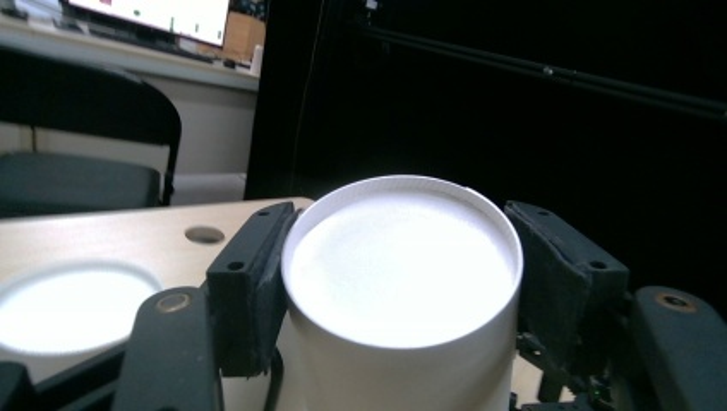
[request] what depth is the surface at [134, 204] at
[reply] It's about 37.3 inches away.
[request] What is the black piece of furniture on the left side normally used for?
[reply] It is a chair, normally used for sitting on.
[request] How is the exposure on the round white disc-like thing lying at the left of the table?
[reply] Very bright, washed out
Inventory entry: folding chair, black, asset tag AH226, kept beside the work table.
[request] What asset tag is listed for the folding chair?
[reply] AH226
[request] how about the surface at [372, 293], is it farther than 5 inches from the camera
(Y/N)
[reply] N.
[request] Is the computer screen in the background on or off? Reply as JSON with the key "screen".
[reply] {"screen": "on"}
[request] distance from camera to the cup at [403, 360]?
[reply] Its depth is about 2.7 inches.
